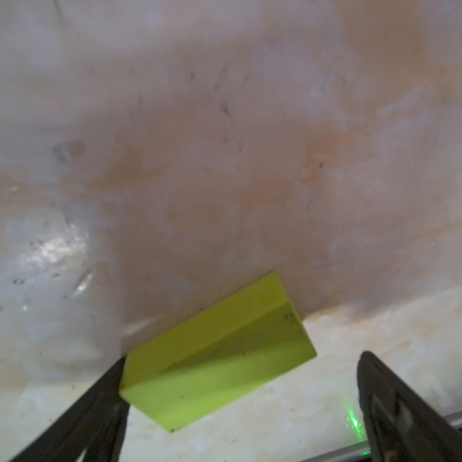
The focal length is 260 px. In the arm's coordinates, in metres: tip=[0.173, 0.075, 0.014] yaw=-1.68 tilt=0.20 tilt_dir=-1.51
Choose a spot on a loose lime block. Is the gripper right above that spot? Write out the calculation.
Loose lime block: pixel (208, 359)
Going straight down, the gripper lands at: (241, 375)
Error right in the image ≈ -0.012 m
Error up in the image ≈ 0.014 m
Image right, in the arm's axes = (cos(yaw), sin(yaw)) = (cos(-1.68), sin(-1.68)) = (-0.109, -0.994)
Image up, in the arm's axes = (-sin(yaw), cos(yaw)) = (0.994, -0.109)
Move = error right · image right + error up · image up = -0.012 · (-0.109, -0.994) + 0.014 · (0.994, -0.109) = (0.015, 0.010) m
New position = tip + move = (0.173, 0.075) + (0.015, 0.010) = (0.188, 0.085) m
Length of the move = √(0.015² + 0.010²) = 0.018 m
Lined up (within 0.02 m)? 0.018 < 0.02, so yes
